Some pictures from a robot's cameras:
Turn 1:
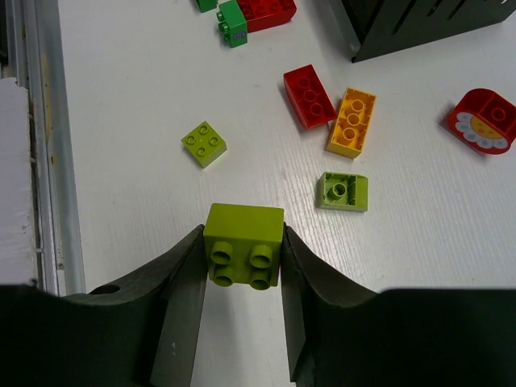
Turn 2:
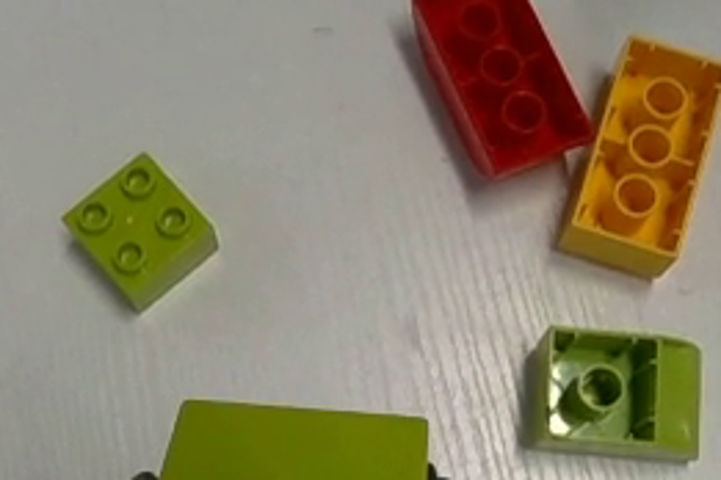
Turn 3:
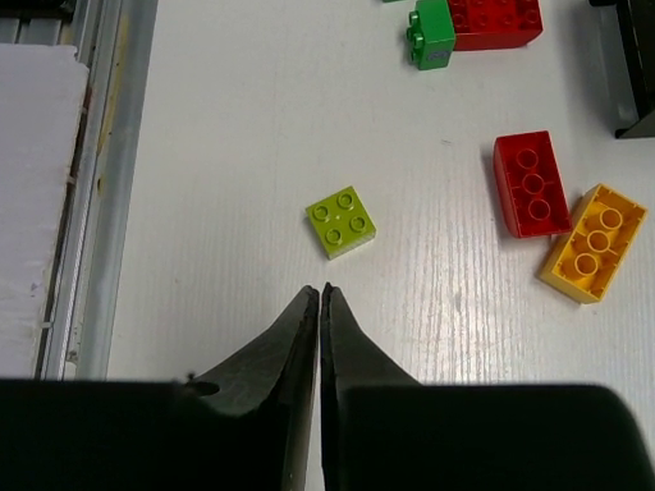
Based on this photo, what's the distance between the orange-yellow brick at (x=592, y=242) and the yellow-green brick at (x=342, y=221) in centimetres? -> 14.9 centimetres
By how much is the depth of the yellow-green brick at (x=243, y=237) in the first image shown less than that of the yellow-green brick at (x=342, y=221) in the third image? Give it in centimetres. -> 17.1 centimetres
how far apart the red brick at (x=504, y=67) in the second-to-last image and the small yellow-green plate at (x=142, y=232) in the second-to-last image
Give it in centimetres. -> 11.8 centimetres
